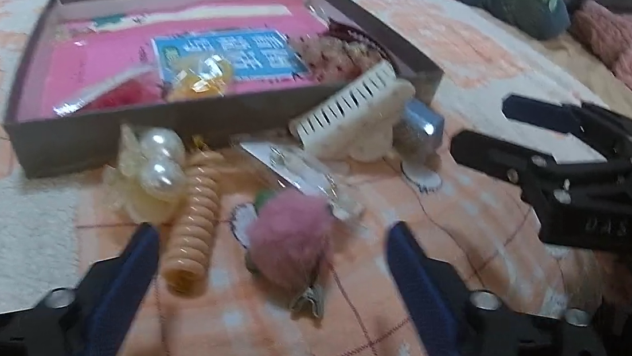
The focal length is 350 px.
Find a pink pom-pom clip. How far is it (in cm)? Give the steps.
Position in the image: (292, 236)
Endpoints: (248, 244), (328, 256)
Span in the image = sqrt((328 - 248)^2 + (256 - 244)^2) = 81 px
True span: about 3.2 cm
Depth = focal length * true span / span in the image = 350 * 3.2 / 81 = 13.8 cm
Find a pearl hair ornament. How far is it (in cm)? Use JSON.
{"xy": [157, 161], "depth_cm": 14.2}
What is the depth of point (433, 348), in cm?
6.7
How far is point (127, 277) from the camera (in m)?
0.08
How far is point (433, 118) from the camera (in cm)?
20.6
